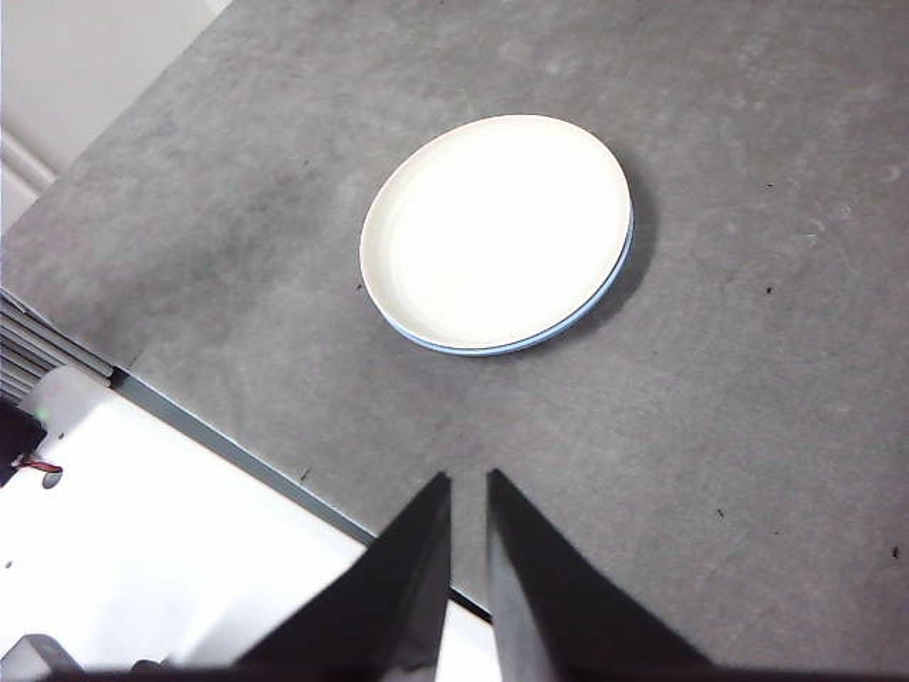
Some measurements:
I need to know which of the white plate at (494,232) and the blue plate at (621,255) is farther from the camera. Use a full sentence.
In terms of distance to the camera, between the white plate at (494,232) and the blue plate at (621,255) the larger belongs to the white plate.
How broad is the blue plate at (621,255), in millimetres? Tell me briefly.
In reality, the blue plate at (621,255) is 199 mm wide.
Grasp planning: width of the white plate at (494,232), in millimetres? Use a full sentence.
The estimated width of the white plate at (494,232) is 199 mm.
